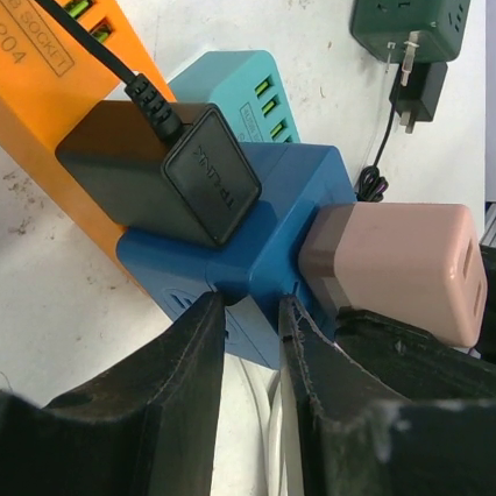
If a depth image from this camera shows near things brighter, would the black adapter near (x=177, y=191) appear brighter than the teal power strip near (x=233, y=80)?
A. no
B. yes
B
If this photo were flipped upside down, would the teal power strip near (x=233, y=80) appear below the blue cube plug near (x=249, y=270)?
A. yes
B. no
A
